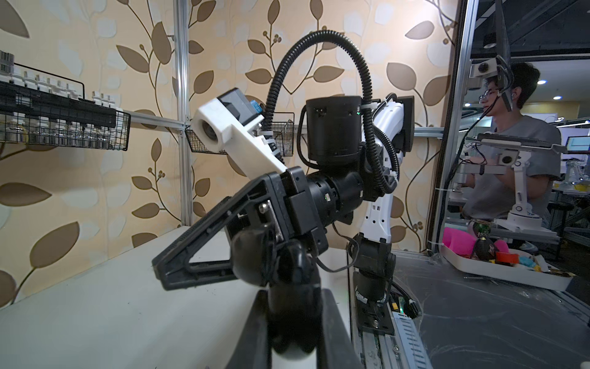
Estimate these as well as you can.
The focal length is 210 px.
In camera coordinates, point (x=312, y=303) has a depth of 69 mm.
Measured from the camera, the closer of point (x=282, y=48) and point (x=501, y=67) is point (x=501, y=67).
Between point (x=396, y=108) and point (x=312, y=303), the distance is 413 mm.
Given point (x=396, y=108) and point (x=286, y=315), the farther one from the lens is point (x=396, y=108).
The direct distance between point (x=62, y=343) and point (x=501, y=67) works out to 1141 mm.
